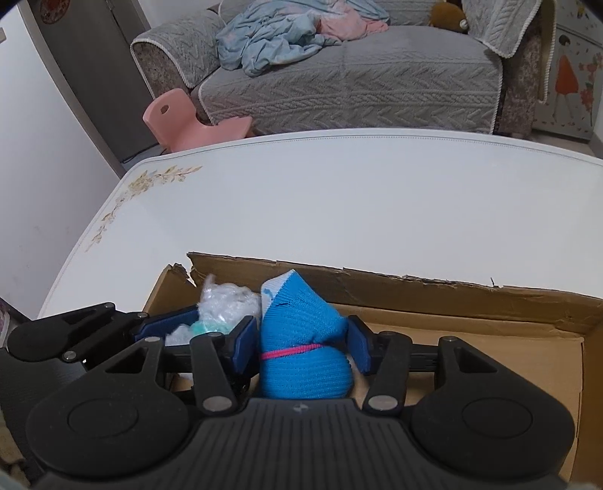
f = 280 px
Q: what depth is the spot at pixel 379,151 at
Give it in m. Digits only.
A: 0.287
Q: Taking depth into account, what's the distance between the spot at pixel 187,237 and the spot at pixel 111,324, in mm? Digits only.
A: 166
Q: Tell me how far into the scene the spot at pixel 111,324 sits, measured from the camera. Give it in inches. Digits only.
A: 5.3
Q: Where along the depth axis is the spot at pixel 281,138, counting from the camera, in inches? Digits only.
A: 13.9
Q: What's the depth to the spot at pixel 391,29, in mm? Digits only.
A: 863
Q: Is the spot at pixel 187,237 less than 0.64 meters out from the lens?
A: yes
